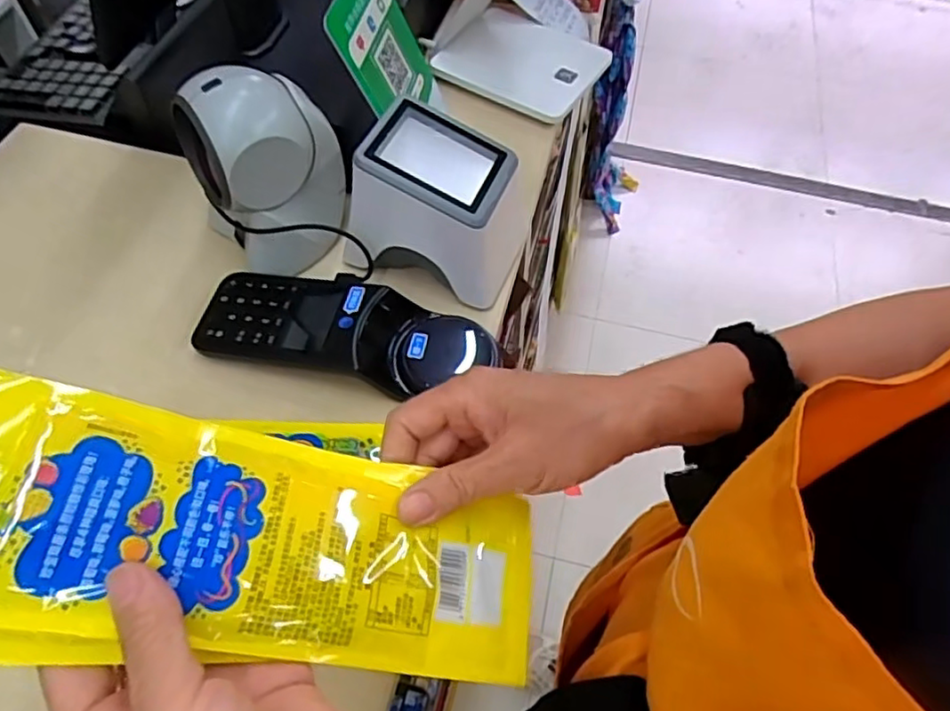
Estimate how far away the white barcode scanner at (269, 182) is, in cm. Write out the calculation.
Edges: (207, 68), (317, 262)
Physical size ≈ 16.8 cm
Size in the image = √((317 − 207)² + (262 − 68)²) = 223 px
Focal length ≈ 640 px
Depth = focal length × physical size ÷ size in the image = 640 × 16.8 ÷ 223 = 48.2 cm
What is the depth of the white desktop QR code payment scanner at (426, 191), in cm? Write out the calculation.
Edges: (352, 160), (524, 243)
Physical size ≈ 14.6 cm
Size in the image = √((524 − 352)² + (243 − 160)²) = 191 px
Depth = focal length × physical size ÷ size in the image = 640 × 14.6 ÷ 191 = 48.9 cm
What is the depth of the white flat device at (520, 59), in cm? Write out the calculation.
Edges: (430, 64), (611, 54)
Physical size ≈ 19.0 cm
Size in the image = √((611 − 430)² + (64 − 54)²) = 181 px
Depth = focal length × physical size ÷ size in the image = 640 × 19.0 ÷ 181 = 67.2 cm
